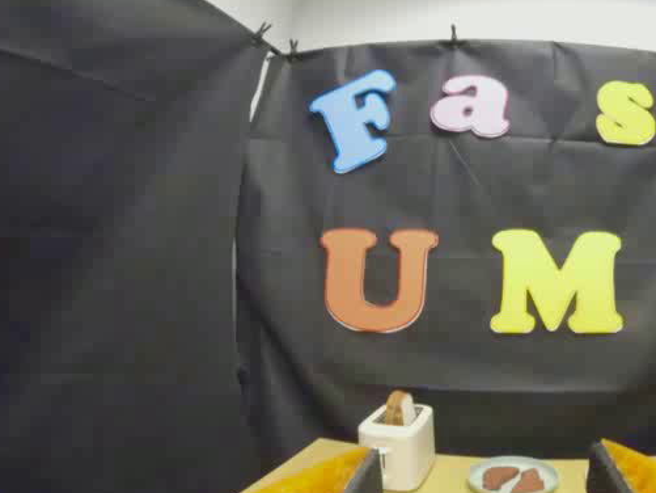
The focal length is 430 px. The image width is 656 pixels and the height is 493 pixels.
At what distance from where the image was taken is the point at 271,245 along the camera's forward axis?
121.7cm

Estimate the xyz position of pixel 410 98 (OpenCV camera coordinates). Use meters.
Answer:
(0.214, -0.505, 1.202)

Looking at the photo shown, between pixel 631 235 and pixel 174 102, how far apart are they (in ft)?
4.266

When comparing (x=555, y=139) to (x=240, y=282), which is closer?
(x=555, y=139)

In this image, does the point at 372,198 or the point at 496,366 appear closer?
the point at 496,366

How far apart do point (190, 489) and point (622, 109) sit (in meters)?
1.723

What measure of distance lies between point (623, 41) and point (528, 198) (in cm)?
76.5

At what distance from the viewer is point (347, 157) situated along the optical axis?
4.019ft

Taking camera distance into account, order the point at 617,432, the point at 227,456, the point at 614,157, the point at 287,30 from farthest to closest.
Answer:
the point at 287,30, the point at 227,456, the point at 614,157, the point at 617,432

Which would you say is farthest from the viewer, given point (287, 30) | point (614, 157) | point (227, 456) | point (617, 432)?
point (287, 30)

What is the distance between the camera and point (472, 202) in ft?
3.517

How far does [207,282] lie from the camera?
1151 mm

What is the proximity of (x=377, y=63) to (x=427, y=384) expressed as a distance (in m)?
1.107

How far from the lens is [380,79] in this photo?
49.10 inches

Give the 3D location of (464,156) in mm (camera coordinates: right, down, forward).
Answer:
(355, -286, 1106)

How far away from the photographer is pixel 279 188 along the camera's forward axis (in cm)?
125.3

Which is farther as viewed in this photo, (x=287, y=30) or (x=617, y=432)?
(x=287, y=30)

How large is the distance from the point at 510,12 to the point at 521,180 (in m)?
0.750

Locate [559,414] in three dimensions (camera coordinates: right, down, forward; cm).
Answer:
(54.7, 48.3, 86.8)

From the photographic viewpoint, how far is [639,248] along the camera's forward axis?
2.901ft

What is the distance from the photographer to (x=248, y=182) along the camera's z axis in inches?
49.90

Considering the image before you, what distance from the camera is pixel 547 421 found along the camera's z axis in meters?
0.875

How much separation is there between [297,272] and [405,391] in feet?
1.525
